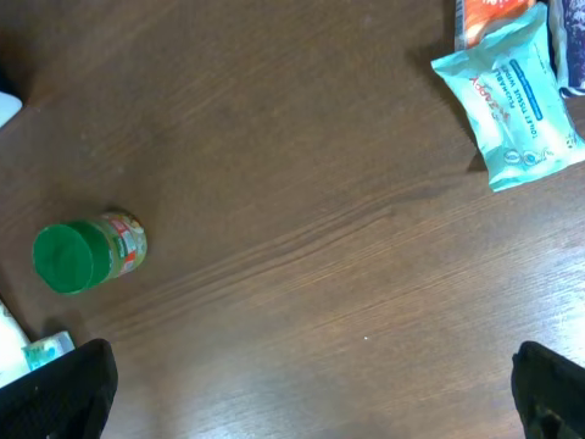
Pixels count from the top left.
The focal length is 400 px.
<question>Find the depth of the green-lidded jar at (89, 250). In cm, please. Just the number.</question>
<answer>34.6</answer>
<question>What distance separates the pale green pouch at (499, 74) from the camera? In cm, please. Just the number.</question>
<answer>28.6</answer>
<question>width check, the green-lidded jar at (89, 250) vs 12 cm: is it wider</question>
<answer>No.</answer>
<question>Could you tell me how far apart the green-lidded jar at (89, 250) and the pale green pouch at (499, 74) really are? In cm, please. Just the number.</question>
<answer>36.2</answer>
